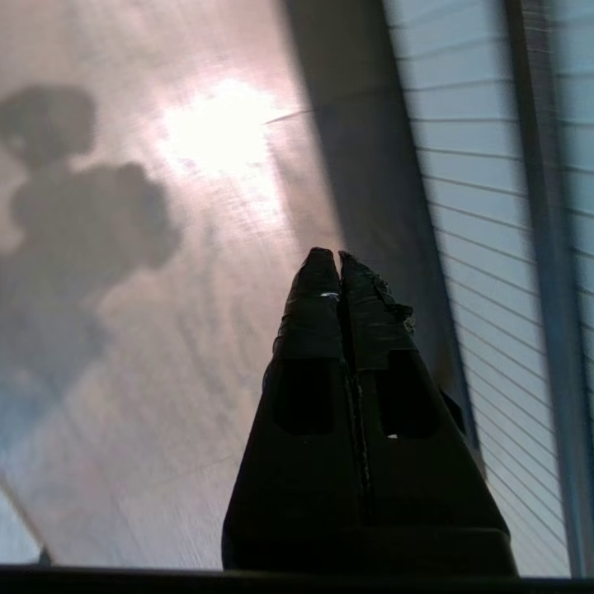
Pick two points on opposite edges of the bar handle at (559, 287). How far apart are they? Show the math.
Actual size ≈ 2.1 cm
Opposite edges: (537, 290), (579, 285)
Apparent size = √((579 − 537)² + (290 − 285)²) = 42 px
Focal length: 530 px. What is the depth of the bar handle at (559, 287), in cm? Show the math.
Distance = focal length × actual size / apparent size = 530 × 2.1 / 42 = 26.5 cm
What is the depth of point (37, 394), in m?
0.50
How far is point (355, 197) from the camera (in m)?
0.52
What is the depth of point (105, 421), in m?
0.52
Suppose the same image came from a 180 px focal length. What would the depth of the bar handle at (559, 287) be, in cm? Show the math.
Distance = focal length × actual size / apparent size = 180 × 2.1 / 42 = 9.0 cm
